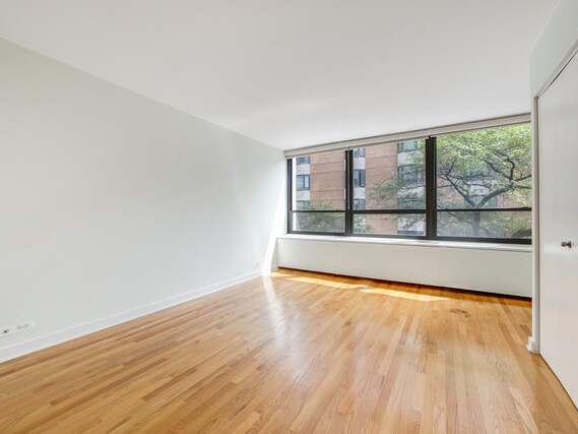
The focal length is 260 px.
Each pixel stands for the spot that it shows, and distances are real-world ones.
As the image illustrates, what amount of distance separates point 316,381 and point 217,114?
3324 millimetres

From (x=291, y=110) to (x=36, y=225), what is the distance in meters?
2.96

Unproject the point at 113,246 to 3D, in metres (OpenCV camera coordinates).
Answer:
(-1.90, 0.32, 2.81)

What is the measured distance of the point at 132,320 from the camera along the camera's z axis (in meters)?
2.93

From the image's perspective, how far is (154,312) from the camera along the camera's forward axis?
3.16 meters

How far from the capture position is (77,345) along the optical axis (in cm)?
239

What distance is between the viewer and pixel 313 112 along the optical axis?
3.59 m

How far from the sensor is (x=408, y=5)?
179cm

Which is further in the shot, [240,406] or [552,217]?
[552,217]

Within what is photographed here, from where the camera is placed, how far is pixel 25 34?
2.00 metres

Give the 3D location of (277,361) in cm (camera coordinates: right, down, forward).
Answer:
(-9, 117, 213)

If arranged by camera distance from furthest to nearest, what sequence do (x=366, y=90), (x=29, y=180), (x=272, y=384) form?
(x=366, y=90), (x=29, y=180), (x=272, y=384)

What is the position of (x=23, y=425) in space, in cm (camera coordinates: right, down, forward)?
(-152, 119, 148)

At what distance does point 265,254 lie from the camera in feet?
16.9

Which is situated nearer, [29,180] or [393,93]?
[29,180]

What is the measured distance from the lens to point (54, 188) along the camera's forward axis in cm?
237

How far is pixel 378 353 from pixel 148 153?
3226mm

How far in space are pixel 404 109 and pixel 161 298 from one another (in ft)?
13.0

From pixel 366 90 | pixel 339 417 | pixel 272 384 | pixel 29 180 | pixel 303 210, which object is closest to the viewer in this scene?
pixel 339 417

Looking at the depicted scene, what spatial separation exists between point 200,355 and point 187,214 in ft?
6.33

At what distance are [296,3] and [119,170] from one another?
2.38 metres

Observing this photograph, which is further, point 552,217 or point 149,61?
point 149,61

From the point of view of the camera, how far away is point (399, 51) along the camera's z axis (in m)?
2.28
